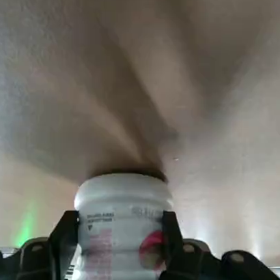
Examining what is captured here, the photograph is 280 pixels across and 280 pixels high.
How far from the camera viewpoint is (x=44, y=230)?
0.367 m

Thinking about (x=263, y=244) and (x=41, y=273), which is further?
(x=263, y=244)

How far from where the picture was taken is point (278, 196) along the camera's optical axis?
0.620 ft

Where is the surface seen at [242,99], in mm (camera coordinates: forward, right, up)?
(96, 37, 15)

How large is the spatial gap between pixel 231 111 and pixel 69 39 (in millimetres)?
64

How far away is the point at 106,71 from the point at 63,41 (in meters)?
0.016

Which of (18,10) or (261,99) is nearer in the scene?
(18,10)

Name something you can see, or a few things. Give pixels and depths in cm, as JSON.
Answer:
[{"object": "drink bottle", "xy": [121, 242], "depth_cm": 12.8}]

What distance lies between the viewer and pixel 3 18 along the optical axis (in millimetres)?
70

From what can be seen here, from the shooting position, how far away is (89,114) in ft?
0.355

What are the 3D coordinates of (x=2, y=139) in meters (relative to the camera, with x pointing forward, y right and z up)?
(0.130, -0.069, 0.000)

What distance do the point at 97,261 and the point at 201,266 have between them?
0.053 m

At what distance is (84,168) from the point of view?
6.20 inches

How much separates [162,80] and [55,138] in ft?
0.211

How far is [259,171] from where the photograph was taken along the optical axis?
5.97 inches

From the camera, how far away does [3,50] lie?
79mm

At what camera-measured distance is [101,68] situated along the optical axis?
0.280 ft

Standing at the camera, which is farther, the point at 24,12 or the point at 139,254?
the point at 139,254
